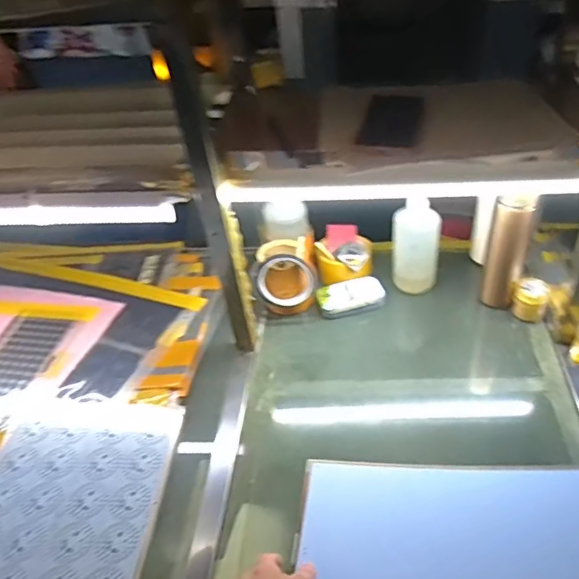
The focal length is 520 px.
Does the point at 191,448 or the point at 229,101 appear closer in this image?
the point at 191,448

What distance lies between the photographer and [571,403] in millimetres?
708

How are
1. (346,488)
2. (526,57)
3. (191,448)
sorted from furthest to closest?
(526,57) → (191,448) → (346,488)

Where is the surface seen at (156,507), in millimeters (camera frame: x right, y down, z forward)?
(-168, 279, 659)

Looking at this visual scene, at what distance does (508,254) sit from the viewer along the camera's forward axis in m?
0.83

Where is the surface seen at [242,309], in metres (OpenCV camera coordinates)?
(-0.070, 0.032, 0.801)

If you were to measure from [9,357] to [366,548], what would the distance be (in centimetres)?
64.9

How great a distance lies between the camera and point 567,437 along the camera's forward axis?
0.67 meters

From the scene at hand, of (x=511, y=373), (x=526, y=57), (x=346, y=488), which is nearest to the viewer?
(x=346, y=488)

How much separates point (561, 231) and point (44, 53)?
4.645 ft

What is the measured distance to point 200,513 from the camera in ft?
2.12

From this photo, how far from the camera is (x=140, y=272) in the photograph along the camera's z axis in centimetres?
106.3

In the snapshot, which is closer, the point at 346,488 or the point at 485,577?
the point at 485,577

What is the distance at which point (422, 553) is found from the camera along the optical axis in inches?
22.33

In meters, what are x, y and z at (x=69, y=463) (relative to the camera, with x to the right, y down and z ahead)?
(-0.299, 0.241, 0.723)

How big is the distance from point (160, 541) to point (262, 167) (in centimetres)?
49.5

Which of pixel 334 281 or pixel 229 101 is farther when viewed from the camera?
pixel 334 281

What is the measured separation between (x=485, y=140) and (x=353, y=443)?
45.6 cm

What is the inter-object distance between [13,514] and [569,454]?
28.50 inches

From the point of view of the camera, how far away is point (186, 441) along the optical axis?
0.73 m

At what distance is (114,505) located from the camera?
0.67 metres

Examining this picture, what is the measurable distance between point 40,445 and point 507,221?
77.0 cm

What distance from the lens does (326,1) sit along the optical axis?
1654 millimetres
